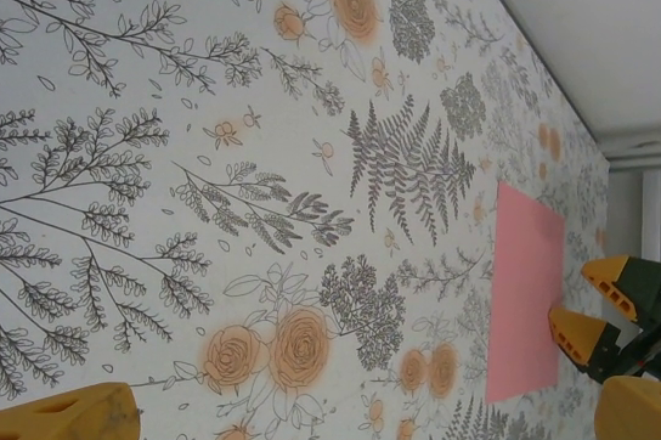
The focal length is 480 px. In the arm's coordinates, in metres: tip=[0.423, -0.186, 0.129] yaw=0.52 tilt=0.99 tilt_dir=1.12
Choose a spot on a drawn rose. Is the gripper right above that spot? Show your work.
Drawn rose: at (300, 347)
Going straight down, the gripper lands at: (106, 339)
Gap right in the image ≈ 0.095 m
Gap up in the image ≈ -0.019 m
Image right, in the arm's axes = (cos(yaw), sin(yaw)) = (cos(0.52), sin(0.52)) = (0.868, 0.497)
Image up, in the arm's axes = (-sin(yaw), cos(yaw)) = (-0.497, 0.868)
Move = gap right × image right + gap up × image up = 0.095 × (0.868, 0.497) + (-0.019) × (-0.497, 0.868) = (0.092, 0.031) m
Goal = tip + move = (0.423, -0.186) + (0.092, 0.031) = (0.515, -0.155) m
Length of the move = √(0.092² + 0.031²) = 0.097 m
Lined up (within 0.02 m)? 0.097 ≥ 0.02, so no
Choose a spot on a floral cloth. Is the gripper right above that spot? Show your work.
Floral cloth: at (246, 140)
Going straight down, the gripper lands at: (106, 339)
Gap right in the image ≈ 0.060 m
Gap up in the image ≈ 0.080 m
Image right, in the arm's axes = (cos(yaw), sin(yaw)) = (cos(0.52), sin(0.52)) = (0.868, 0.497)
Image up, in the arm's axes = (-sin(yaw), cos(yaw)) = (-0.497, 0.868)
Move = gap right × image right + gap up × image up = 0.060 × (0.868, 0.497) + 0.080 × (-0.497, 0.868) = (0.012, 0.099) m
Goal = tip + move = (0.423, -0.186) + (0.012, 0.099) = (0.435, -0.087) m
Length of the move = √(0.012² + 0.099²) = 0.100 m
Lined up (within 0.02 m)? 0.100 ≥ 0.02, so no
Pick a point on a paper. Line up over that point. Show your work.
Paper: at (529, 231)
Going straight down, the gripper lands at: (106, 339)
Gap right in the image ≈ 0.413 m
Gap up in the image ≈ 0.043 m
Image right, in the arm's axes = (cos(yaw), sin(yaw)) = (cos(0.52), sin(0.52)) = (0.868, 0.497)
Image up, in the arm's axes = (-sin(yaw), cos(yaw)) = (-0.497, 0.868)
Move = gap right × image right + gap up × image up = 0.413 × (0.868, 0.497) + 0.043 × (-0.497, 0.868) = (0.337, 0.243) m
Goal = tip + move = (0.423, -0.186) + (0.337, 0.243) = (0.760, 0.057) m
Length of the move = √(0.337² + 0.243²) = 0.415 m
Lined up to begin with (within 0.02 m)? 0.415 ≥ 0.02, so no
